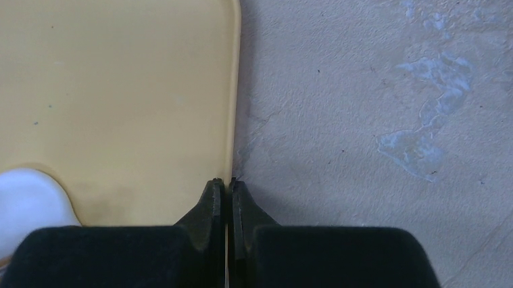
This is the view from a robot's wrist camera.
Question: Measured horizontally, which side edge of the photo is a shorter distance from the white dough @ column 22, row 203: right or left?
Options: left | right
Answer: left

Question: In the picture, is moving to the yellow tray @ column 90, row 47 from the centre a move away from or towards the left edge?
Options: away from | towards
Answer: towards

